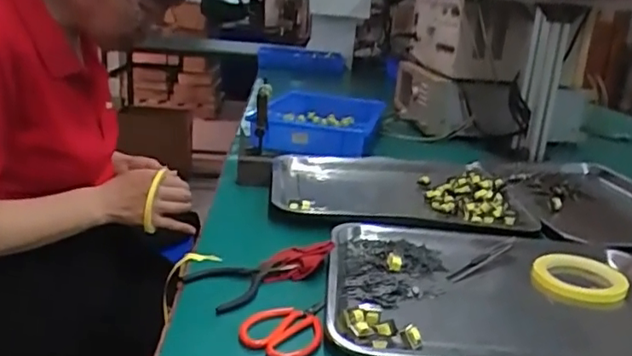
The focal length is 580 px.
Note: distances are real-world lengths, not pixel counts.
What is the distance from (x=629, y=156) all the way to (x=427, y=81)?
1.798 feet

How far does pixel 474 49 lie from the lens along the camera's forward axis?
1.13 meters

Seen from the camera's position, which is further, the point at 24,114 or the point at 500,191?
the point at 500,191

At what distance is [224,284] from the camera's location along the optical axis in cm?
61.7

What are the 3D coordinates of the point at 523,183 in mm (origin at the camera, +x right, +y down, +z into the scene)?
(358, 10, 1006)

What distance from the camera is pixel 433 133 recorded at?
1.24 m

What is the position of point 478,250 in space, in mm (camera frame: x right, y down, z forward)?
(203, 91, 729)

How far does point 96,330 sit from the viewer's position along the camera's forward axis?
2.715 feet

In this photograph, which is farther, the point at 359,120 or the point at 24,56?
the point at 359,120

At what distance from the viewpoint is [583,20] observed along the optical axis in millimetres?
1120

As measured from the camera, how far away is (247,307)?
0.57 m

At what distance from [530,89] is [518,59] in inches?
3.00

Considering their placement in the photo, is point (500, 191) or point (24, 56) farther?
point (500, 191)

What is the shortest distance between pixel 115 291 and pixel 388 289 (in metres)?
0.42

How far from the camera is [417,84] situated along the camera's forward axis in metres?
1.29

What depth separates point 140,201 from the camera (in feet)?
2.71

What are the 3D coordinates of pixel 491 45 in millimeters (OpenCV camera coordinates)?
(350, -265, 1164)

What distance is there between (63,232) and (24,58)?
239 mm

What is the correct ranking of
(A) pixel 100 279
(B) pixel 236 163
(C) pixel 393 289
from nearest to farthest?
(C) pixel 393 289, (A) pixel 100 279, (B) pixel 236 163

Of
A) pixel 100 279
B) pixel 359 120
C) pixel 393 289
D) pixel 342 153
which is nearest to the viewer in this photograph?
pixel 393 289

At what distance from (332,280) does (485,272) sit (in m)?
0.19

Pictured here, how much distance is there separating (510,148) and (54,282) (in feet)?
2.90

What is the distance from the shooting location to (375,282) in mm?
638
